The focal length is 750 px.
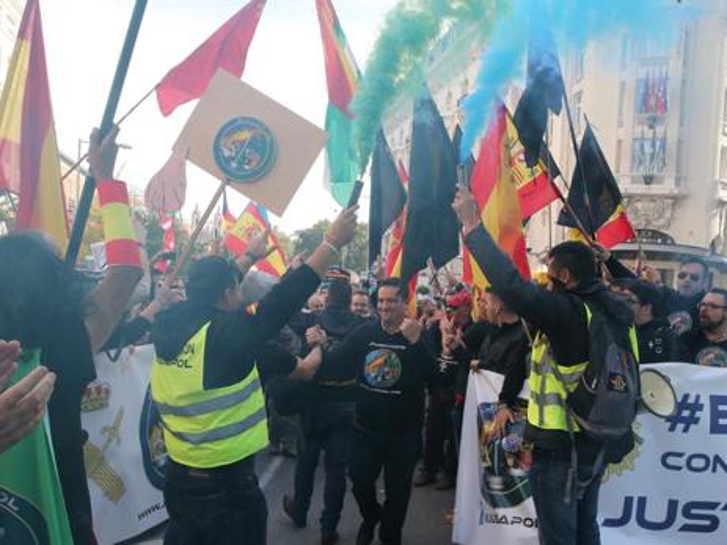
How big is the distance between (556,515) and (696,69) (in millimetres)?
41381

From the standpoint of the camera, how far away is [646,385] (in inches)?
192

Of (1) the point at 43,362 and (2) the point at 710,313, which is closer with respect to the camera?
(1) the point at 43,362

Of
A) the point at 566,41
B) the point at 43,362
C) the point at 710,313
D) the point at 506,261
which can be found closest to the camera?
the point at 43,362

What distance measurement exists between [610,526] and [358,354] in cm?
200

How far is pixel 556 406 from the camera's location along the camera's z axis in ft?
11.7

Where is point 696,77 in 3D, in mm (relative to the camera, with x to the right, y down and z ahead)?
(17646, -10320, 39225)

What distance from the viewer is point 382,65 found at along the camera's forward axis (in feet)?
12.7

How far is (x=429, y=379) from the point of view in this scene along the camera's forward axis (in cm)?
513

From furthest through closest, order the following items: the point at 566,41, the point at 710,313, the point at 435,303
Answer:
the point at 435,303, the point at 710,313, the point at 566,41

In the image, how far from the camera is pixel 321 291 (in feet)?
36.6

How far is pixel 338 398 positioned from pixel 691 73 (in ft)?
131

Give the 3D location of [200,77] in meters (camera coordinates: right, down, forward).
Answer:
(-1.13, -1.35, 5.19)

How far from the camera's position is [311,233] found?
5172 centimetres

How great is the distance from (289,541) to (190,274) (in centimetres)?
296

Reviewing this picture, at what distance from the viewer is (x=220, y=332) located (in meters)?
3.13

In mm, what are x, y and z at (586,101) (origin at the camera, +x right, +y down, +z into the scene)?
(10427, -8003, 34682)

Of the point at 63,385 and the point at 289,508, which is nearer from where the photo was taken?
the point at 63,385

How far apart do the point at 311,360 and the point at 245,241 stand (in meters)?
6.76

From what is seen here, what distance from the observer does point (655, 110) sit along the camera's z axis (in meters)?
38.1

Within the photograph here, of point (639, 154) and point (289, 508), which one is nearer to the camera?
point (289, 508)

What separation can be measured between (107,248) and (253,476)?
127cm

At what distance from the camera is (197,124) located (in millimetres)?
4054
